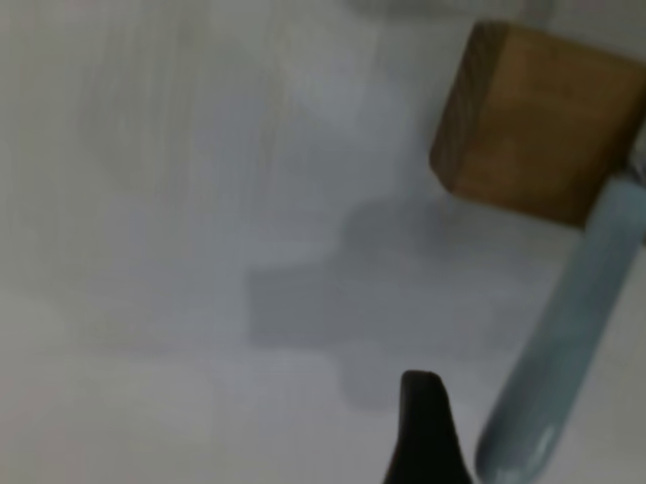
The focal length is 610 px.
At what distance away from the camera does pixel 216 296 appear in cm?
17.1

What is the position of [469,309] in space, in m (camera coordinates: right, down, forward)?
(0.042, 0.017, 0.172)

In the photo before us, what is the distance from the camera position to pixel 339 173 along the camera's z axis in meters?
0.160

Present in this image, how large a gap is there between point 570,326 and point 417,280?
60 mm

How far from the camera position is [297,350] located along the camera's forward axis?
0.579 feet

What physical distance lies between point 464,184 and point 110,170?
0.301ft

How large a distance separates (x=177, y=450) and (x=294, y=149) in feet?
0.325

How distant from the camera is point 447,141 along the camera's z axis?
0.452 ft

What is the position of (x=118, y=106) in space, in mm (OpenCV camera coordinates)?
(-50, -35, 155)

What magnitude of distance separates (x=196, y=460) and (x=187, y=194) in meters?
0.084

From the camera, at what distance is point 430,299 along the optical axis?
171 mm

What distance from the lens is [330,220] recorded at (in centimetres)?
16.4

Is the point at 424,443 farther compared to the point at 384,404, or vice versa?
the point at 384,404

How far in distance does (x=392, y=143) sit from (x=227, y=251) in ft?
0.172

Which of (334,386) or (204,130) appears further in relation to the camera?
(334,386)

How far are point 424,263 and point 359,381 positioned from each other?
0.133 feet

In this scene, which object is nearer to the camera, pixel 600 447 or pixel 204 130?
pixel 204 130

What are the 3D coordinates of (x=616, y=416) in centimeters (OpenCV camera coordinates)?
(8.8, 5.0, 18.2)

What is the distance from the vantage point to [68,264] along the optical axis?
0.169m

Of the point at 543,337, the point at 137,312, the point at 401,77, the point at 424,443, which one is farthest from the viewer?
the point at 137,312

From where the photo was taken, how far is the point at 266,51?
0.492 feet

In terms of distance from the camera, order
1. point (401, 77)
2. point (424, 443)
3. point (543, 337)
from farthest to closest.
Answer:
point (401, 77) > point (543, 337) > point (424, 443)

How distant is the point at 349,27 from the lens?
14.8 centimetres
